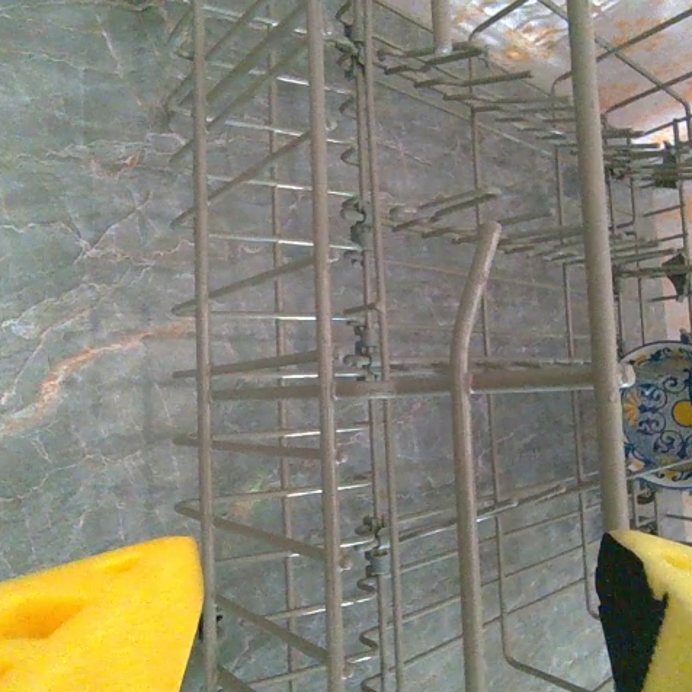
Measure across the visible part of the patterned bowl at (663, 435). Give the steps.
Physical size ≈ 12.2 cm
Edge pixels: (641, 346), (689, 488)
Size in pixels = √((689 − 641)² + (488 − 346)²) = 150 px
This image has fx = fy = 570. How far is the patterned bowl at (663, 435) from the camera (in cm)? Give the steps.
Depth = focal length × physical size ÷ size in pixels = 570 × 12.2 ÷ 150 = 46.4 cm
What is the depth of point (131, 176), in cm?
28.9
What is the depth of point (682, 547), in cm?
8.3
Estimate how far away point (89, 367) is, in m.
0.27
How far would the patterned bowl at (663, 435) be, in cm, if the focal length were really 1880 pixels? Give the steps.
Depth = focal length × physical size ÷ size in pixels = 1880 × 12.2 ÷ 150 = 152.9 cm
